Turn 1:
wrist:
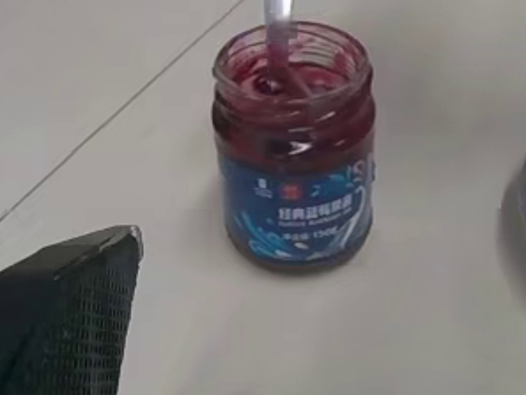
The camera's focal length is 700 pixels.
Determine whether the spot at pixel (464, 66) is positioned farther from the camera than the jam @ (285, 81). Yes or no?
yes

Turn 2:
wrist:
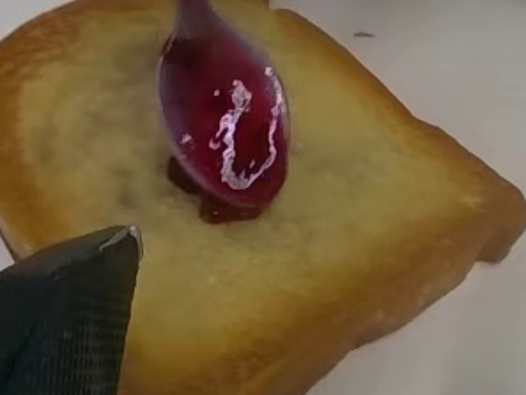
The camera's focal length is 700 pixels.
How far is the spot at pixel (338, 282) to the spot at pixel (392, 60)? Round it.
0.10 meters

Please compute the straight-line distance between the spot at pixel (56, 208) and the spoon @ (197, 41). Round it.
0.05 meters

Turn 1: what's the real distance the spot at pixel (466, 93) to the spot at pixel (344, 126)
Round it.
0.15 meters

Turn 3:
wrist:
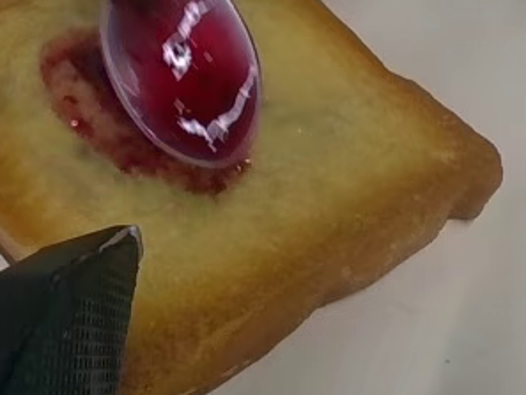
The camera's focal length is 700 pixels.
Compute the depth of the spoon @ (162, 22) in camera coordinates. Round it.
0.14 meters

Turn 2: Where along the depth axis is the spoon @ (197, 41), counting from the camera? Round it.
0.16 meters

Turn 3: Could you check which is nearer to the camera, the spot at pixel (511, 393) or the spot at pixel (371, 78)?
the spot at pixel (511, 393)

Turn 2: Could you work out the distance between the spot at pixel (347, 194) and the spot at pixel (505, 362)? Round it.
0.06 meters

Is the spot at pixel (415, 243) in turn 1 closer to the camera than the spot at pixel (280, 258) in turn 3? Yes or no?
no

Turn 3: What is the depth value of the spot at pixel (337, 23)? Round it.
0.20 meters

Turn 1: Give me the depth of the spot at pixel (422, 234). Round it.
0.28 meters

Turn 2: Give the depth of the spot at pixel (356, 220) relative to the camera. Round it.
0.17 meters

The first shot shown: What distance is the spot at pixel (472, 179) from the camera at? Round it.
0.30 meters

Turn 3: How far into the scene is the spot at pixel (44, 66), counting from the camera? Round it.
0.18 meters

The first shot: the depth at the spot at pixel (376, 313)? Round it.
0.25 meters

